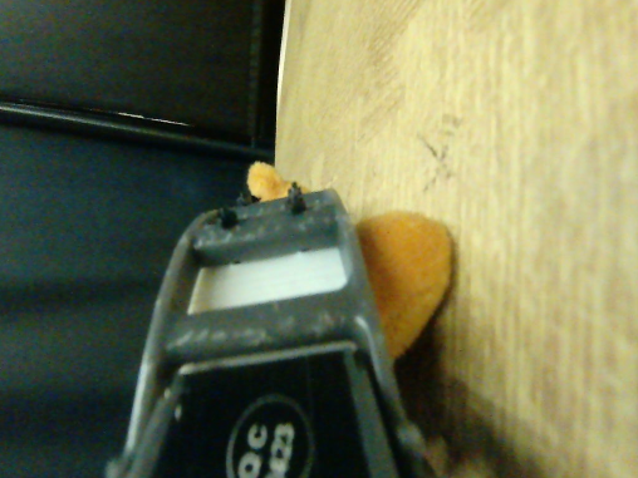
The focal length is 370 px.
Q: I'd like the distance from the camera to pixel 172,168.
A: 61.6 cm
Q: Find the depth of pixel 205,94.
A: 60.3 cm
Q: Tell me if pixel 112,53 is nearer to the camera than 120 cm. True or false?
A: True
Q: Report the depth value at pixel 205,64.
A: 59.4 cm
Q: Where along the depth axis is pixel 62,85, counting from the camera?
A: 54.0 cm
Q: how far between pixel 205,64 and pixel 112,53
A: 15.3 cm
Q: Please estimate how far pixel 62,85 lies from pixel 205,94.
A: 23.1 cm
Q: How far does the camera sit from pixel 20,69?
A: 52.0 cm
